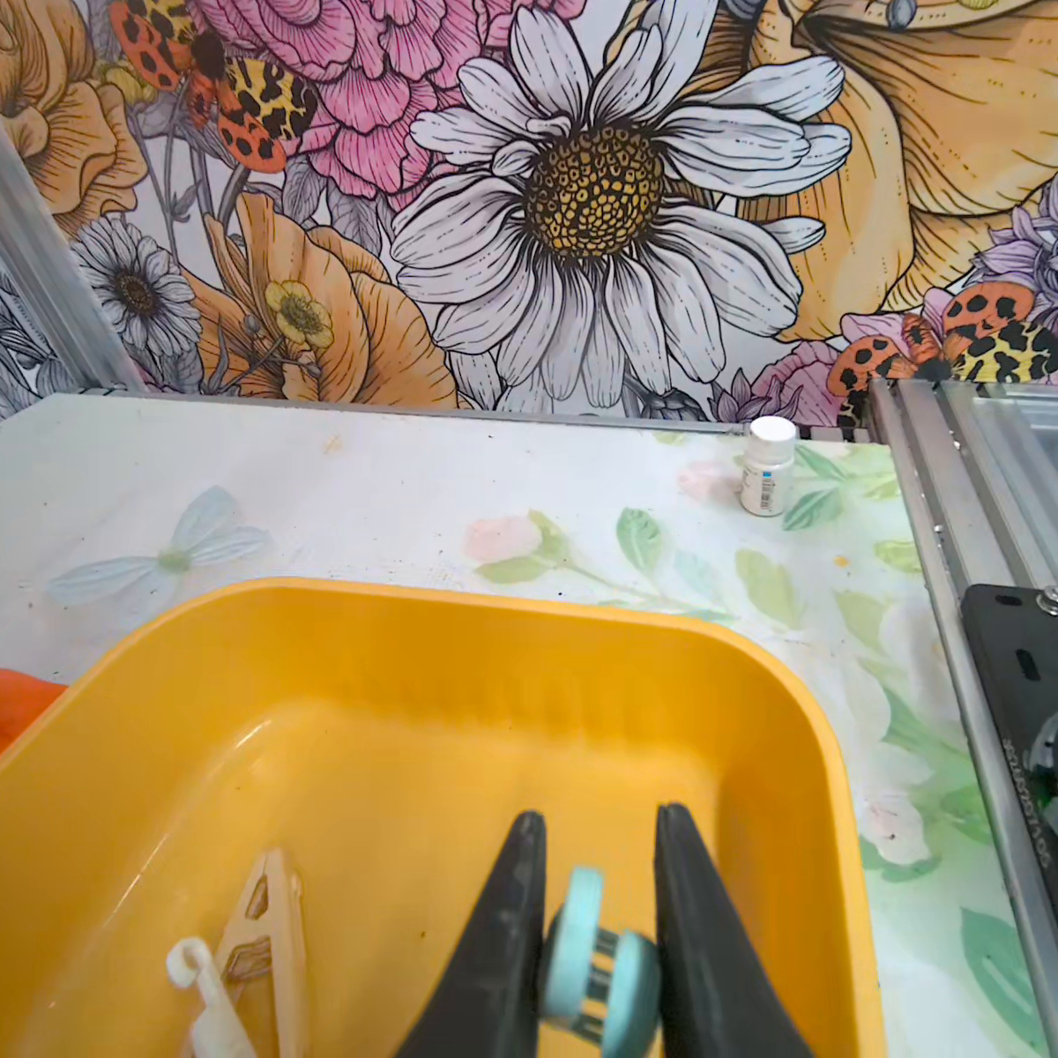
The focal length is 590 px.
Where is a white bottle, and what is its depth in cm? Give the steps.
Position in the image: (768, 465)
Endpoints: (760, 516), (774, 416)
Span in the image = sqrt((774 - 760)^2 + (516 - 416)^2) = 101 px
Physical span: about 5.4 cm
Distance = focal length * physical span / span in the image = 590 * 5.4 / 101 = 31.5 cm
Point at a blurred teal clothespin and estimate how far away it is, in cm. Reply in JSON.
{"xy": [600, 954], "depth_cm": 7.0}
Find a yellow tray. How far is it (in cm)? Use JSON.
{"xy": [464, 608], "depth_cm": 21.9}
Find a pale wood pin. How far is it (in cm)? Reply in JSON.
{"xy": [265, 914], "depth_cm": 18.7}
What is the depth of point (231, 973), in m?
0.178
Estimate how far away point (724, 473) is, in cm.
37.8
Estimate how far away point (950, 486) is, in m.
0.350
